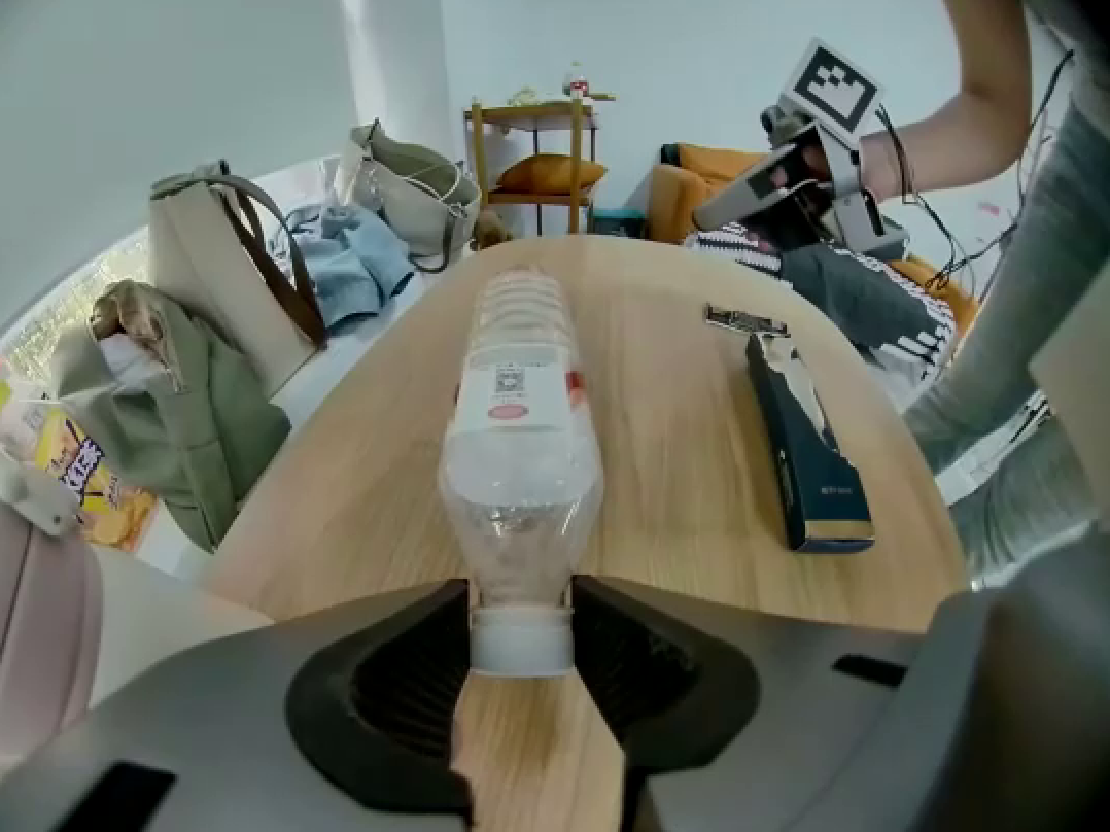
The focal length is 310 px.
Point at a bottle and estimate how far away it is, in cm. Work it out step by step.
Pixel: (517, 470)
Edges: (442, 489), (598, 461)
Size in the image = √((598 − 442)² + (489 − 461)²) = 158 px
True size ≈ 5.6 cm
Distance = focal length × true size / size in the image = 310 × 5.6 / 158 = 11.0 cm
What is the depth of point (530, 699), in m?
0.099
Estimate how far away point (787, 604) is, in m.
0.109
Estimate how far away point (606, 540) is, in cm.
13.9
